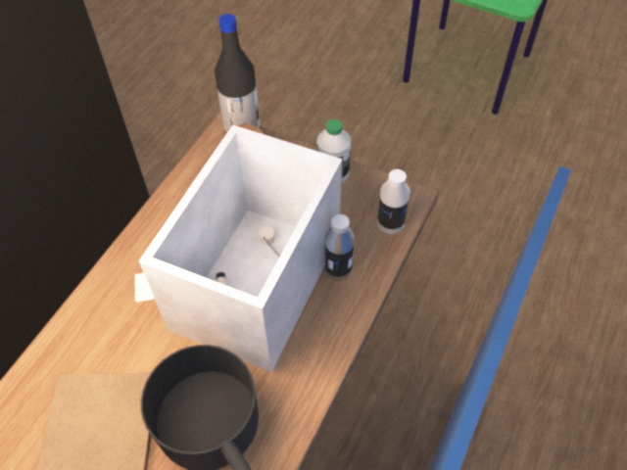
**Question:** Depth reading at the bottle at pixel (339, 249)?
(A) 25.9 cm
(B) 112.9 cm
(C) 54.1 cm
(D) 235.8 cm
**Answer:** (B)

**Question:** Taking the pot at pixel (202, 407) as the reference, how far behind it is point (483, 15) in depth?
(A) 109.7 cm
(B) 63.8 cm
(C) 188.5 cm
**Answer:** (C)

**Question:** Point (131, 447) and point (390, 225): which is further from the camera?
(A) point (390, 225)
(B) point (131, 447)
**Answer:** (A)

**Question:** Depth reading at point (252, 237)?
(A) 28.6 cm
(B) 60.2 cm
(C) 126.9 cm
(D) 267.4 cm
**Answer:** (C)

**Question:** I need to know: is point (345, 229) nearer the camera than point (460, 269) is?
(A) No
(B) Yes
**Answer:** (B)

